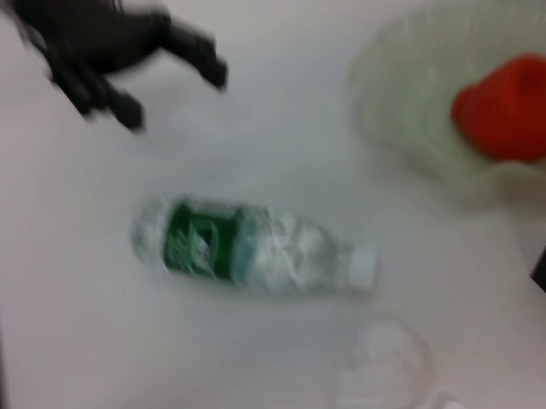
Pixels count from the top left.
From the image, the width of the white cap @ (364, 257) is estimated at 0.022 meters.
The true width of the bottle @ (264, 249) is 0.061 meters.
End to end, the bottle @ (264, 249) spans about 0.185 meters.
